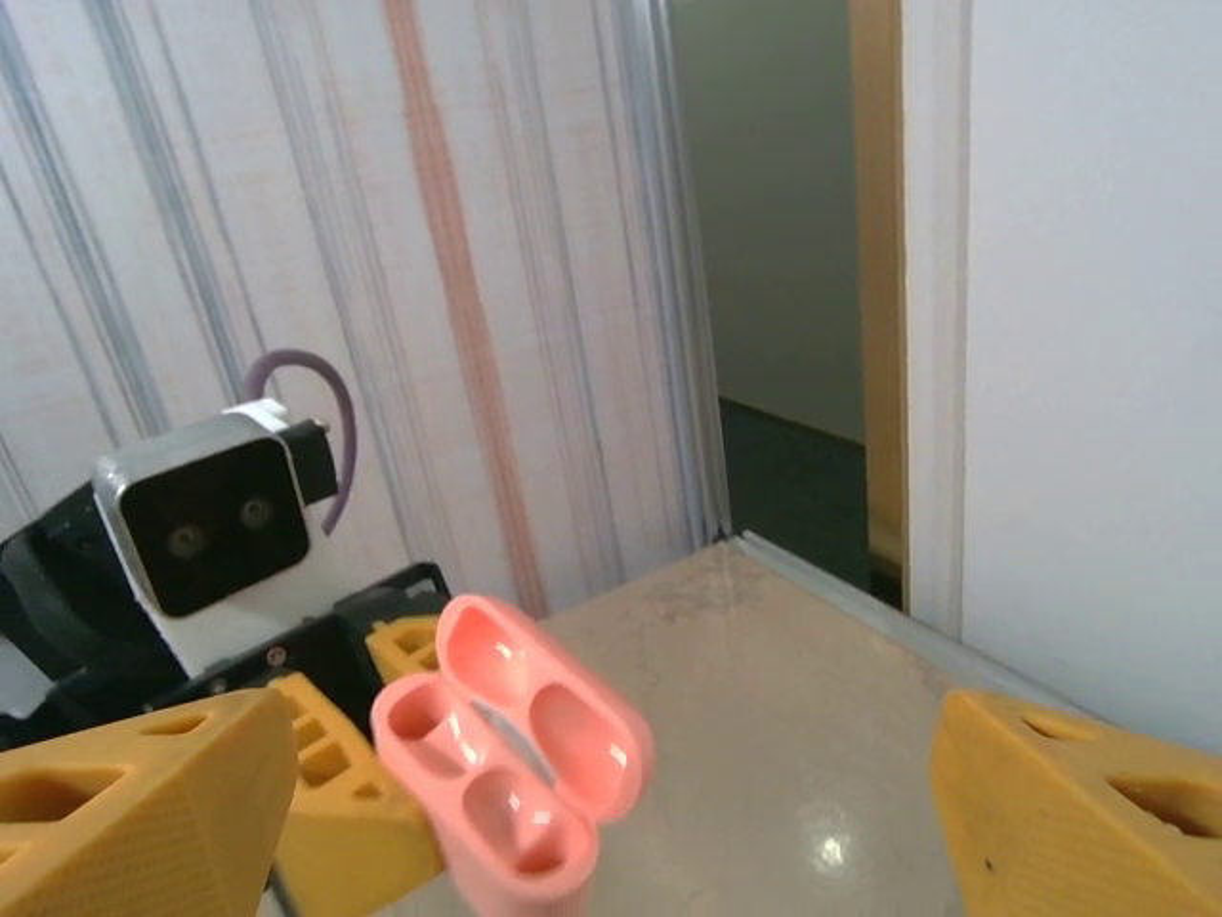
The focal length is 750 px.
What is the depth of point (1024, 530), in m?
0.65
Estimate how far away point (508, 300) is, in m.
0.78
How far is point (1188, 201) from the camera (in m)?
0.46
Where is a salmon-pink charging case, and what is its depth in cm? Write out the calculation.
Location: (516, 812)
Edge pixels: (441, 844), (588, 671)
Span in pixels = sqrt((588 - 441)**2 + (844 - 671)**2) = 227 px
Real span ~ 4.4 cm
Distance = focal length * real span / span in pixels = 750 * 4.4 / 227 = 14.5 cm
